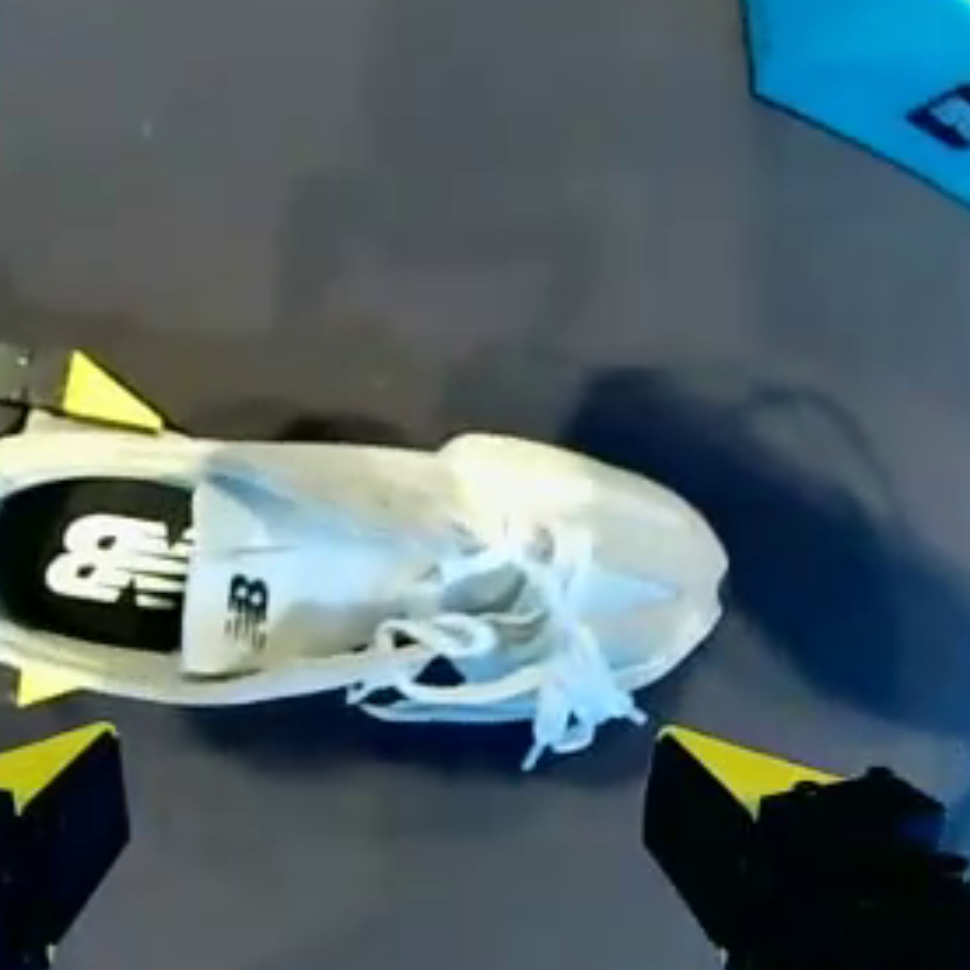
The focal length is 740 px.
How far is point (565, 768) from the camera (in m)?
0.306
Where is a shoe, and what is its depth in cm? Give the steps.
Position in the image: (492, 576)
Opposite edges: (279, 698), (322, 446)
Apparent size = sqrt((322 - 279)**2 + (698 - 446)**2) = 256 px
True size ~ 7.1 cm
Distance from the camera = focal length * true size / apparent size = 740 * 7.1 / 256 = 20.5 cm
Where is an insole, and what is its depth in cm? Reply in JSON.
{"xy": [85, 555], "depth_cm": 23.2}
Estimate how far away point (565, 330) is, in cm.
30.7
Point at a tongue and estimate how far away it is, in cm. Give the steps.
Position in the image: (288, 583)
Opposite edges: (190, 573), (406, 595)
Apparent size = sqrt((406 - 190)**2 + (595 - 573)**2) = 217 px
True size ~ 5.9 cm
Distance from the camera = focal length * true size / apparent size = 740 * 5.9 / 217 = 20.1 cm
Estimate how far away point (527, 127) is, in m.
0.305
